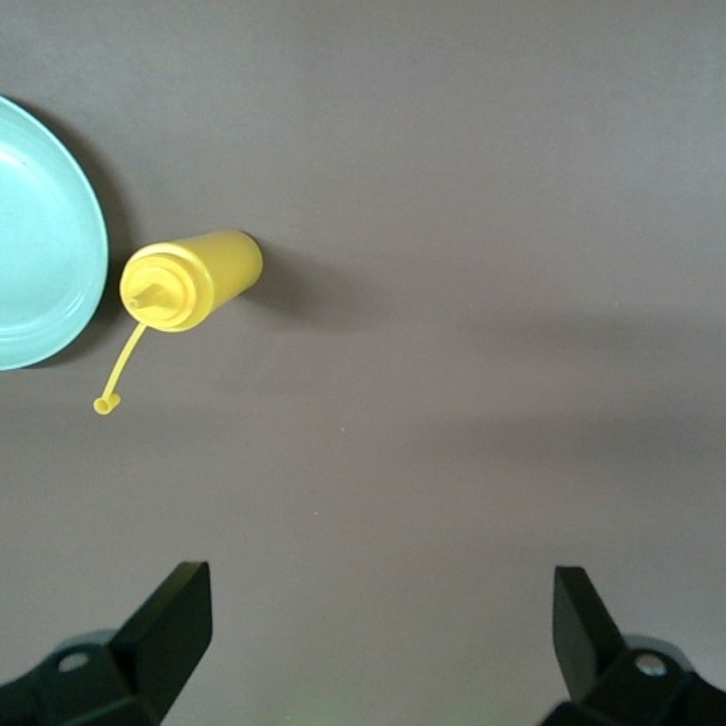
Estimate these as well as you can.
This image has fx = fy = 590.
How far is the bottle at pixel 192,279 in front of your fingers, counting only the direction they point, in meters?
0.154 meters.
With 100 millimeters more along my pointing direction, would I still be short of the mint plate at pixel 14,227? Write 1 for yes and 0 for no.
1
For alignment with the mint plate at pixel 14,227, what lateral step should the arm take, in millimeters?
Should be 285 millimeters to the left.
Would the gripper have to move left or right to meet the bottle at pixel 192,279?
For the bottle at pixel 192,279, it's left.
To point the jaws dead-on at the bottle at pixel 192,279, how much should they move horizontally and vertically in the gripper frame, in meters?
It's 0.110 meters to the left and 0.088 meters up.
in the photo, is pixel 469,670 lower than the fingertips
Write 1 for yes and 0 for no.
1.
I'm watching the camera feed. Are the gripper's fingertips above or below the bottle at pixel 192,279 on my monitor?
In the shot, the gripper's fingertips are below the bottle at pixel 192,279.
